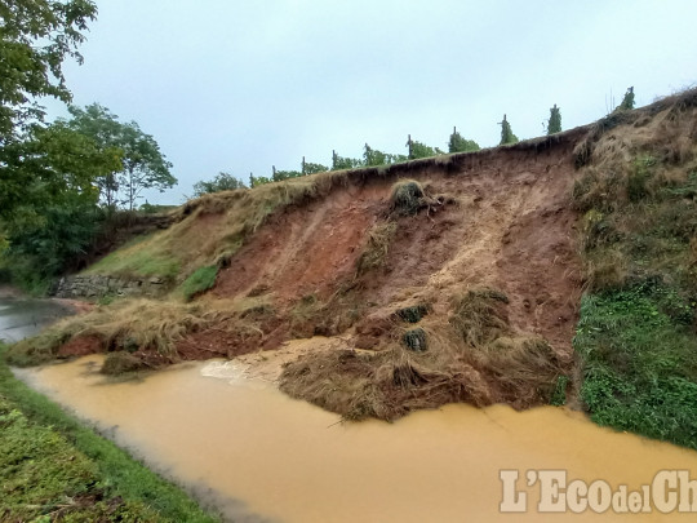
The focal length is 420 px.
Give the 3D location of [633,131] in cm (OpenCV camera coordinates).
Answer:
(682, -313, 945)

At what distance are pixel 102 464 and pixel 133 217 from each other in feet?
73.4

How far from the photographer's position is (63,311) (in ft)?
57.4

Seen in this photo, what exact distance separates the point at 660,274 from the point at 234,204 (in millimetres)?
15928

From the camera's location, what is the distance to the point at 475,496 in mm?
4365

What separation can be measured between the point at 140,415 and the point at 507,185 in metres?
10.4

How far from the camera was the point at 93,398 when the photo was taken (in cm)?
801

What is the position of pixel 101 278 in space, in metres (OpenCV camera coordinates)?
(-11.10, 0.75, 20.25)

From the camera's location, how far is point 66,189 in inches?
356

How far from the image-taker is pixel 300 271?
1355 centimetres

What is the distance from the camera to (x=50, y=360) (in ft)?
33.6

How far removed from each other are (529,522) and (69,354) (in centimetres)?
1057

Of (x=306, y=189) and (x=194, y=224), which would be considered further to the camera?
(x=194, y=224)

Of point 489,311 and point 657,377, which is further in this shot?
point 489,311

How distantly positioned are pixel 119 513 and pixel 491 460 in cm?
388

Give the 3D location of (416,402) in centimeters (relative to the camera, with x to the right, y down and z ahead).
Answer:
(107, 218, 644)

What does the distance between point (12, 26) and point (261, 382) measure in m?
7.97

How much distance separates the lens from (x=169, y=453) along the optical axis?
228 inches

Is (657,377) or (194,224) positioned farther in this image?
(194,224)

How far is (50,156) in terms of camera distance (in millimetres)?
8494

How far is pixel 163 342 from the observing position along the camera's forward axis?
9.95 m

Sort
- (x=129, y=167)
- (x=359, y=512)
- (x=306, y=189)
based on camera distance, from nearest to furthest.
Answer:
(x=359, y=512) → (x=306, y=189) → (x=129, y=167)

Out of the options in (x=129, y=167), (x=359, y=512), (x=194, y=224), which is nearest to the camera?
(x=359, y=512)
